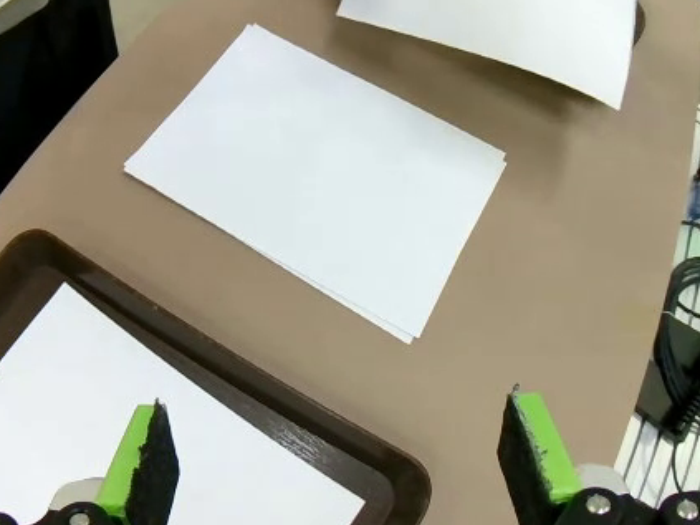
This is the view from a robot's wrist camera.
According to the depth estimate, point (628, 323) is 0.53 metres from the camera.
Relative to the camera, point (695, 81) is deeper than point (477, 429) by 0.20 metres.
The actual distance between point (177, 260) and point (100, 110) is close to 0.18 metres.
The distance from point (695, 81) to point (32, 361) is 0.81 metres.
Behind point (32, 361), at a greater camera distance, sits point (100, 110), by 0.10 metres.
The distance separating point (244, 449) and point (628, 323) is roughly 0.37 metres.
